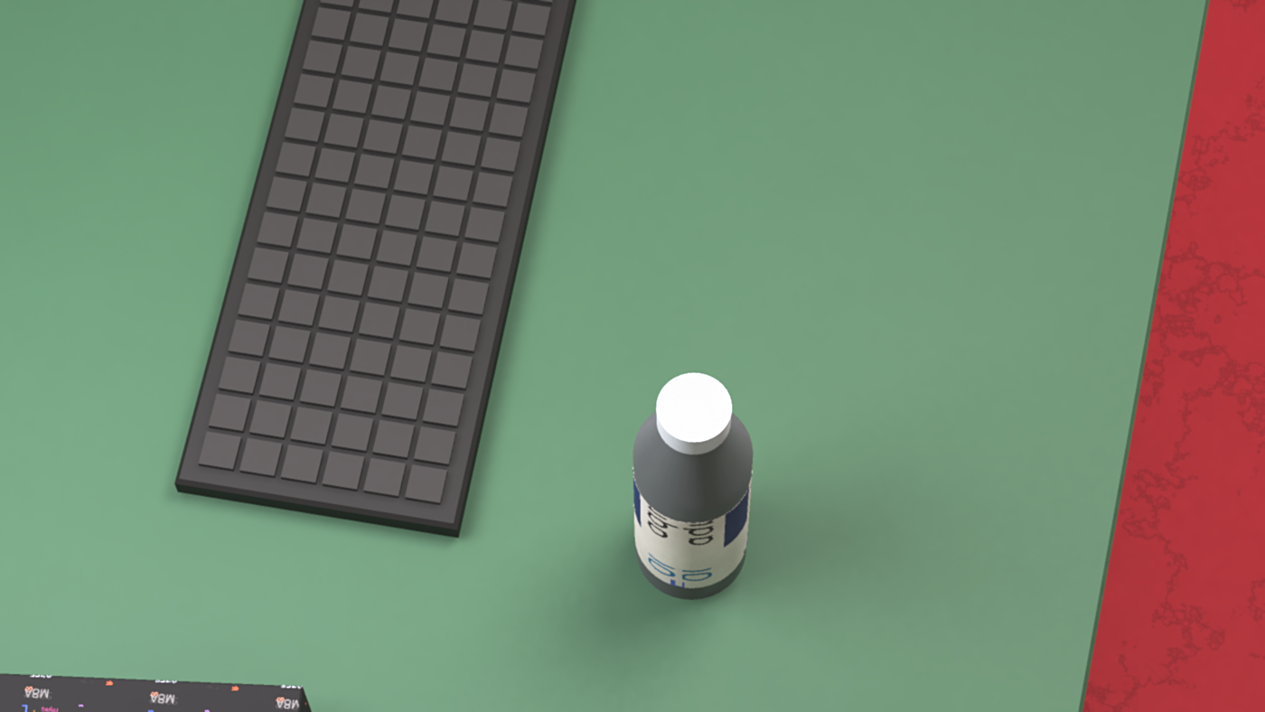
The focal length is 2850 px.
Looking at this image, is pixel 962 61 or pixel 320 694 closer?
pixel 320 694

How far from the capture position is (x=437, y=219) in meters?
1.334

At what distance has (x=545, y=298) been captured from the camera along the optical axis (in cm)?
133.5

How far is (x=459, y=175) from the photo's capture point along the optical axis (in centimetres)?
134.4

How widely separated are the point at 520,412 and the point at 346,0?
0.230 metres

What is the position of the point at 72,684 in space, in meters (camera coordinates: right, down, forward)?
(-0.237, 0.139, 1.209)

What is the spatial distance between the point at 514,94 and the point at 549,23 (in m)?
0.044

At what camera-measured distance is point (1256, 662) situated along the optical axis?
7.300 ft

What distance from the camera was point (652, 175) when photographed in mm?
1362

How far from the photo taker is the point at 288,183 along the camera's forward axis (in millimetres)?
1343

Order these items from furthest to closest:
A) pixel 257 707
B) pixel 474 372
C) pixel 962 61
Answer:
pixel 962 61
pixel 474 372
pixel 257 707

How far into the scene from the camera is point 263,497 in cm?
128.1

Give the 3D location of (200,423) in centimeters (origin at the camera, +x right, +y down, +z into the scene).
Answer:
(-19.6, 3.1, 129.4)

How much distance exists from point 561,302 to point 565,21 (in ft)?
0.478

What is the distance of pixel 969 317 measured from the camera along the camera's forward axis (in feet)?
4.359

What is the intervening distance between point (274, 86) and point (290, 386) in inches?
6.69

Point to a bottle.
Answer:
(692, 490)

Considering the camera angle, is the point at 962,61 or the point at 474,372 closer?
the point at 474,372
